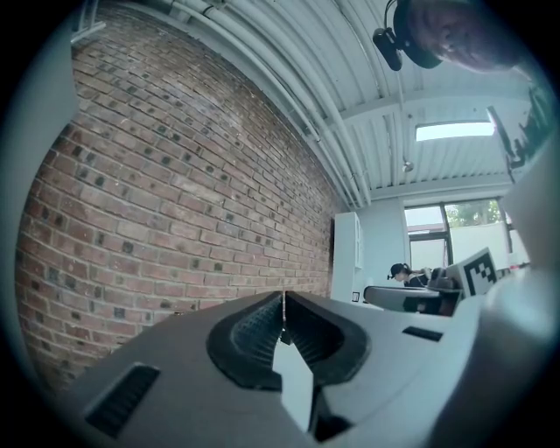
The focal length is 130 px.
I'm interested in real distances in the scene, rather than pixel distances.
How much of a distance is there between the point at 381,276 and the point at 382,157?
1.98 m

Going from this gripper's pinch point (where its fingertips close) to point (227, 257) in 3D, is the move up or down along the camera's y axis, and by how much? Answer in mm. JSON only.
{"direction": "down", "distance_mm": 105}

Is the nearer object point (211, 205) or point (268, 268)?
point (211, 205)

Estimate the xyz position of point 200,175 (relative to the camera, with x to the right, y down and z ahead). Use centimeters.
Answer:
(-35.8, -21.6, 51.2)

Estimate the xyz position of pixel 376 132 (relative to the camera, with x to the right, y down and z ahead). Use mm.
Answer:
(1290, -1246, 1343)

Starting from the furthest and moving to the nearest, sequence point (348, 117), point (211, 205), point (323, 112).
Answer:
point (323, 112) > point (348, 117) > point (211, 205)

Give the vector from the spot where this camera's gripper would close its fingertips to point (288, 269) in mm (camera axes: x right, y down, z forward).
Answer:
(40, 269, 804)

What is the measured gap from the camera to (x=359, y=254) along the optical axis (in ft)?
5.04

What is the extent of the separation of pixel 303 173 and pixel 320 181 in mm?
425

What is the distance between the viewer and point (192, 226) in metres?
0.48

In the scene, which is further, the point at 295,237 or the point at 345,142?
the point at 345,142

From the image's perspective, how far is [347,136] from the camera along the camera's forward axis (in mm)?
1155

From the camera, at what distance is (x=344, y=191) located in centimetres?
221.1

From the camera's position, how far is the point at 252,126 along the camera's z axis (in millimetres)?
766

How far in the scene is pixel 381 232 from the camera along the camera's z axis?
84.36 inches

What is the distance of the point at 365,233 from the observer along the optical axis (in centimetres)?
230.9

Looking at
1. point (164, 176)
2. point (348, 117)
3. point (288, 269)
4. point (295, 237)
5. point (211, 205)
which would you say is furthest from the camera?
point (348, 117)

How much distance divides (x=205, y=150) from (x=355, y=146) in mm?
1990

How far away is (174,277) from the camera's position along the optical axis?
0.40m

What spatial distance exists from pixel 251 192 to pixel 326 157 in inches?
48.99

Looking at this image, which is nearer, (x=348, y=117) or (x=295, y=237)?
(x=295, y=237)

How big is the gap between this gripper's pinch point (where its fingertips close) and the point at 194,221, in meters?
0.53

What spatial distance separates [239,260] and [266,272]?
0.670 feet

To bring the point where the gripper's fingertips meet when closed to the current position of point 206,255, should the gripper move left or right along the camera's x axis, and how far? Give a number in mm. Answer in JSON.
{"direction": "left", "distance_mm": 325}

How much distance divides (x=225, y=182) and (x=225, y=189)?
36 millimetres

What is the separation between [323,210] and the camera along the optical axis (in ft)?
4.90

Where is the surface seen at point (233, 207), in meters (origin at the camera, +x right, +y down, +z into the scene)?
(-0.241, -0.082, 0.632)
